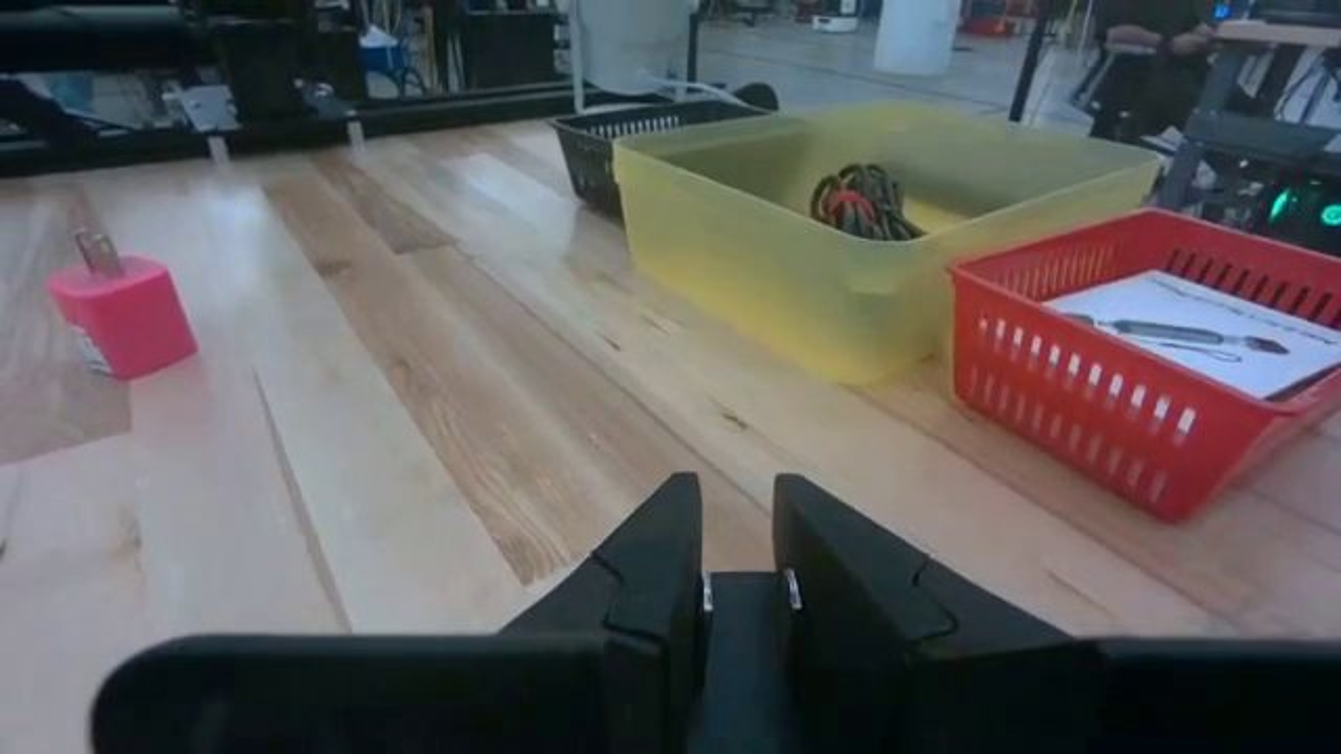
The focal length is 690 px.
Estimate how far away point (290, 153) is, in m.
0.572
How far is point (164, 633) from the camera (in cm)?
17.8
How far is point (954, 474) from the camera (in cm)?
24.2
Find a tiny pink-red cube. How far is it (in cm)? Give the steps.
Pixel: (122, 315)
Opposite edges: (74, 225), (159, 369)
Apparent size = √((159 − 74)² + (369 − 225)²) = 167 px
Real size ≈ 6.3 cm
Distance from the camera = focal length × real size / apparent size = 690 × 6.3 / 167 = 26.0 cm
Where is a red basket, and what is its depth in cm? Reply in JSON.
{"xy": [1090, 398], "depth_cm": 22.5}
